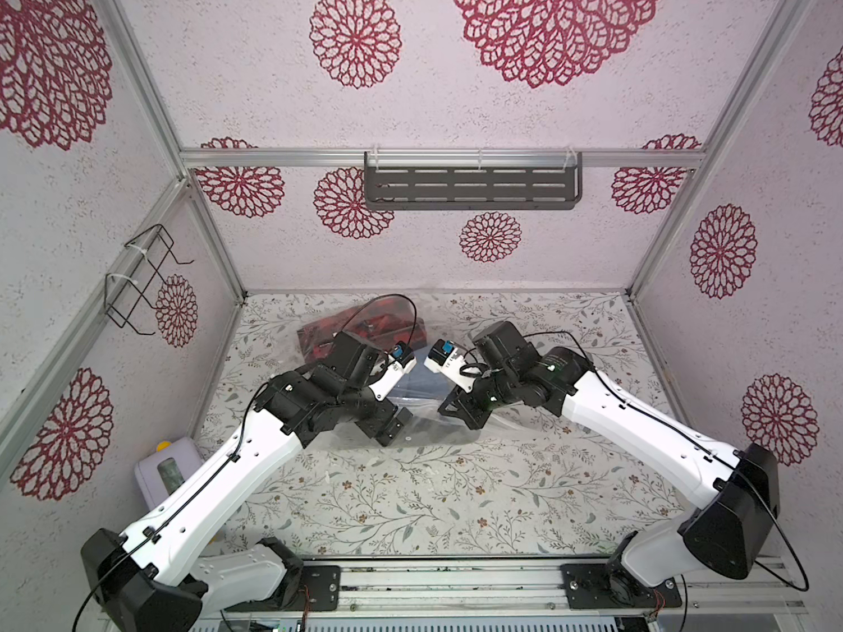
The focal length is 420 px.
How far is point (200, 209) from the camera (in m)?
1.024
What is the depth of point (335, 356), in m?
0.547
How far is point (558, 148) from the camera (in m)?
0.948
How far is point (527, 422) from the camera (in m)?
0.970
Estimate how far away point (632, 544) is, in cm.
64.9
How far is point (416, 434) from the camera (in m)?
0.802
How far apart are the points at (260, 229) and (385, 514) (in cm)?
78.3
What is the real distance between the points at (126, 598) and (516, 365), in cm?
48.8
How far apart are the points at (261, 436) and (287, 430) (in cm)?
2.8
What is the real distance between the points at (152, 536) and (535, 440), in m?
0.755
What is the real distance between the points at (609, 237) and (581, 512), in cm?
71.9
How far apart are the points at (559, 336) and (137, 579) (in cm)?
101.3
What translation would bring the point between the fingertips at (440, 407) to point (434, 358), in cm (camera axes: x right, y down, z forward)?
-1.5, -9.5, -8.0
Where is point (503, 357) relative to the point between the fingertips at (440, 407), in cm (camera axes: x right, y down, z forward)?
8.3, -10.1, -15.6
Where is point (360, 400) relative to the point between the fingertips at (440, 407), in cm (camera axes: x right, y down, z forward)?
-12.5, -3.9, -15.7
